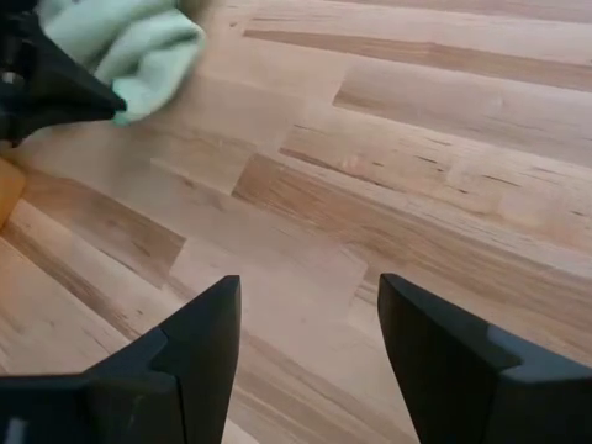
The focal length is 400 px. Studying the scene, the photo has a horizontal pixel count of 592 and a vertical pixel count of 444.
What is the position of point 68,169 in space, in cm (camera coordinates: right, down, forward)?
(-23.2, -5.3, 39.3)

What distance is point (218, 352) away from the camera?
0.078 metres

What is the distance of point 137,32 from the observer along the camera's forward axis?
328mm

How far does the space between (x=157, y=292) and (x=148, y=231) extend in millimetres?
55

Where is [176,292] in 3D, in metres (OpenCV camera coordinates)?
(-0.091, 0.054, 0.299)

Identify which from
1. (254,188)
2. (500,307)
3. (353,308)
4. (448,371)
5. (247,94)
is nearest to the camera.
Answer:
(448,371)

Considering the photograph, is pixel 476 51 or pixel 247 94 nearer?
pixel 476 51

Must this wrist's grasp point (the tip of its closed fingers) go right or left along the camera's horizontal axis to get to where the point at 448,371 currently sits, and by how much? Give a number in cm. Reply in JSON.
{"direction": "right", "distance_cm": 2.2}

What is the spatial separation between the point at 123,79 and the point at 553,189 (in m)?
0.327

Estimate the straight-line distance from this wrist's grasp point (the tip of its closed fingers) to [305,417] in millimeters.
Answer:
162

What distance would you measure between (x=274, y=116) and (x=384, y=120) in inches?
3.43

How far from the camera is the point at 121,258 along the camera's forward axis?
1.084 ft

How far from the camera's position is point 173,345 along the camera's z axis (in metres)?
0.065

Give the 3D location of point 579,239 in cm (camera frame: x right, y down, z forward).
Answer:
(14.9, 0.9, 21.8)

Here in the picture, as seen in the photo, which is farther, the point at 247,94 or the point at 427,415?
the point at 247,94

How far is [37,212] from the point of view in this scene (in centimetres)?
39.1

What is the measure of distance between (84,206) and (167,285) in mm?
135

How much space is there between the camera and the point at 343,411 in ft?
0.763

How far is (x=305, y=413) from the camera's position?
0.239 metres

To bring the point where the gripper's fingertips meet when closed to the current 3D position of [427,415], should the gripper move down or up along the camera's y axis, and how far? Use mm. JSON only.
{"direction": "down", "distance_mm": 20}

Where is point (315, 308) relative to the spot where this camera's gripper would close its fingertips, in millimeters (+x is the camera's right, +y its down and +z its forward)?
(7, 37, 148)

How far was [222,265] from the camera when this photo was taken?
0.292m

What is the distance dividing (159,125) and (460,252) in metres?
0.276

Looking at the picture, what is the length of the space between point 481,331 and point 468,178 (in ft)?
0.640

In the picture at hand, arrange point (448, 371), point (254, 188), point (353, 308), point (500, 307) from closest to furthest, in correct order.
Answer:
point (448, 371), point (500, 307), point (353, 308), point (254, 188)

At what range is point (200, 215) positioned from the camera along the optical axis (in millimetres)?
315

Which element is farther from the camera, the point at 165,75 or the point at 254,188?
the point at 165,75
